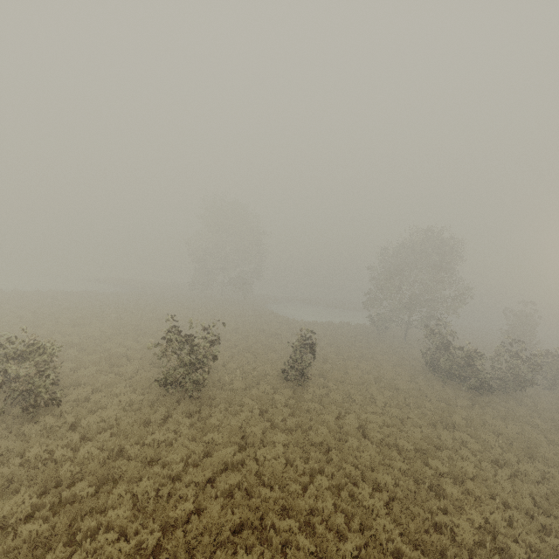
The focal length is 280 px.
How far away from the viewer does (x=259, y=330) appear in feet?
95.2

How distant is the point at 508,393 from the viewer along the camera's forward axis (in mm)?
20328

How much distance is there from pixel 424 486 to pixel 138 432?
10.3 m

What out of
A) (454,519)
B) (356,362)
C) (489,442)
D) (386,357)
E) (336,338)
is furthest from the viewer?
(336,338)

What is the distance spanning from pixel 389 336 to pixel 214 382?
27.9 m

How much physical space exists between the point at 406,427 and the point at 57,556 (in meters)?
13.4

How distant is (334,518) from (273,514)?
1.77 meters

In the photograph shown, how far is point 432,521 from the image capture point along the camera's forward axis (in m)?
8.23

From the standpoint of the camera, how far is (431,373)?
2266 centimetres

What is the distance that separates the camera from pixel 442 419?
48.6ft

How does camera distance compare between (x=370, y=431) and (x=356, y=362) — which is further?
(x=356, y=362)

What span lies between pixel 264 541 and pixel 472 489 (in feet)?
25.2

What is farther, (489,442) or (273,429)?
(489,442)

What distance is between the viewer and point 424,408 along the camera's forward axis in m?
16.4

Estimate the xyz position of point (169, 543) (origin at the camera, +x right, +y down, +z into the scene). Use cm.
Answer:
(-241, 580, 614)

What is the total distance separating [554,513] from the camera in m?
9.20

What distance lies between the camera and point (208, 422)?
1081 centimetres

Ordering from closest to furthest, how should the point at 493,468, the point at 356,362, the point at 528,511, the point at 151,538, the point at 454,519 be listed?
1. the point at 151,538
2. the point at 454,519
3. the point at 528,511
4. the point at 493,468
5. the point at 356,362

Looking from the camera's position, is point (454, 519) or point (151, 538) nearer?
point (151, 538)

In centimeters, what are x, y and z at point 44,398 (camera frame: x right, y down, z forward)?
(-873, 442, 1037)

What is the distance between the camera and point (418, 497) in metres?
8.80

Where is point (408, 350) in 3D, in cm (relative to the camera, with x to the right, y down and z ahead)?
(1410, 779, 3059)
